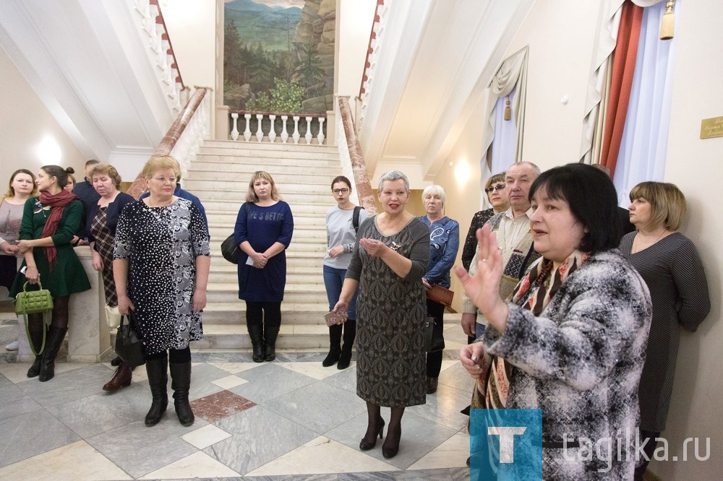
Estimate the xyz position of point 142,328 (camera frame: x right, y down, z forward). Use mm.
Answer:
(-1310, 529, 2490)

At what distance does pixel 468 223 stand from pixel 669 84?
3.59 meters

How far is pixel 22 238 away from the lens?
327 centimetres

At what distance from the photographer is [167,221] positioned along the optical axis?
96.2 inches

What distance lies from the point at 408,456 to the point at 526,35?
14.7 feet

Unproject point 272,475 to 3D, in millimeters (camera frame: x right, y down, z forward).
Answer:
(-468, 1232, 2184)

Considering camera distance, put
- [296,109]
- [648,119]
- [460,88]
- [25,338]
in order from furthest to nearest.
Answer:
[296,109], [460,88], [25,338], [648,119]

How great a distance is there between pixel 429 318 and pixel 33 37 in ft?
19.4

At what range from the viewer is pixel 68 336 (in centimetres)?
362

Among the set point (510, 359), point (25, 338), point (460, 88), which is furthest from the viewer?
point (460, 88)

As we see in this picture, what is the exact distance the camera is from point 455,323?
543cm

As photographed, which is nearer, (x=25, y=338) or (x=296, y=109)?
(x=25, y=338)

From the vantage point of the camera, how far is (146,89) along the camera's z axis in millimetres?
6234

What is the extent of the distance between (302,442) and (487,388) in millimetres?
1528

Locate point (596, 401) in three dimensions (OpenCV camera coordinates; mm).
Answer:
(601, 411, 1065)

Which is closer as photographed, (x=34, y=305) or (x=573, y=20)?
(x=34, y=305)

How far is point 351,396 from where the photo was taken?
3.15 m

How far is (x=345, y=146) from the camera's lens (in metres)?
6.98

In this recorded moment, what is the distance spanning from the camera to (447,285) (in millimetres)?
3352

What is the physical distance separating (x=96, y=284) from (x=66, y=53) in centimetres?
352

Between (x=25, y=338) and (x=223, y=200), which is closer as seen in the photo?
(x=25, y=338)

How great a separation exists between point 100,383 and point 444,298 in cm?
271

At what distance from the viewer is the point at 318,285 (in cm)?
496
